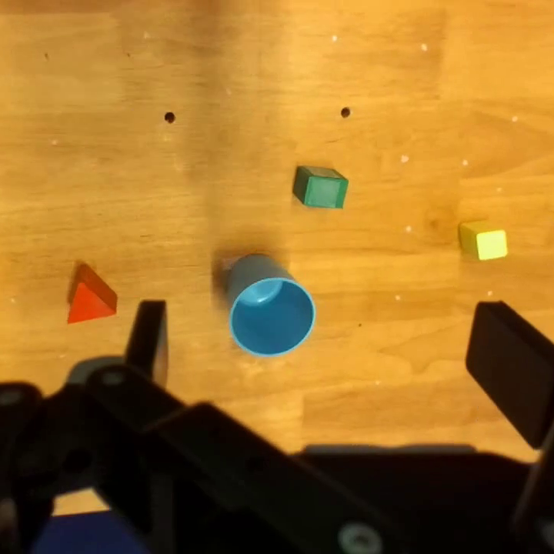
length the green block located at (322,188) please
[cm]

5.4 cm

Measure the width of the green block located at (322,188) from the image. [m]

0.038 m

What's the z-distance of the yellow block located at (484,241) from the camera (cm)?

58.0 cm

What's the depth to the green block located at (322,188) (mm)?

526 mm

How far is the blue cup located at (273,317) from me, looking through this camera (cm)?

58.6 cm

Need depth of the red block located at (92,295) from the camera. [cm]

53.8 cm

